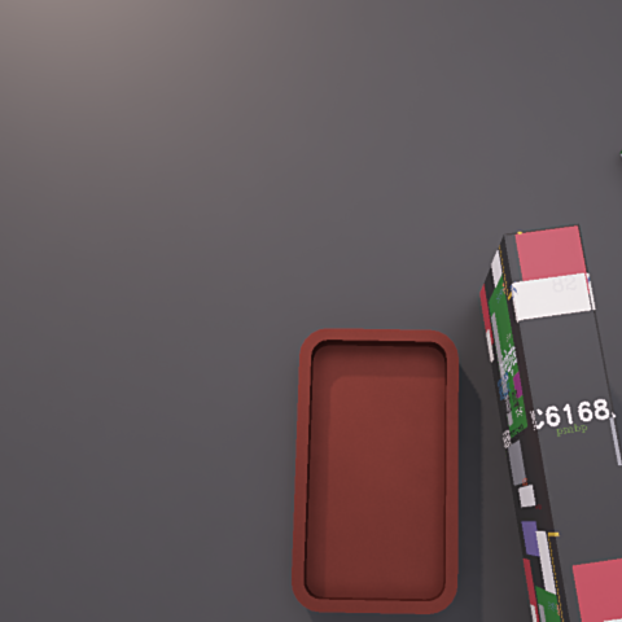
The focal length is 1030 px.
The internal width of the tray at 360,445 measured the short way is 46mm.
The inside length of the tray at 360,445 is 85mm.
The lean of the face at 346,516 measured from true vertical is 90 deg.
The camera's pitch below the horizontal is 78 deg.
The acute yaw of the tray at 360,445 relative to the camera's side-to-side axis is 88 deg.
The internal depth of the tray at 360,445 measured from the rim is 11mm.
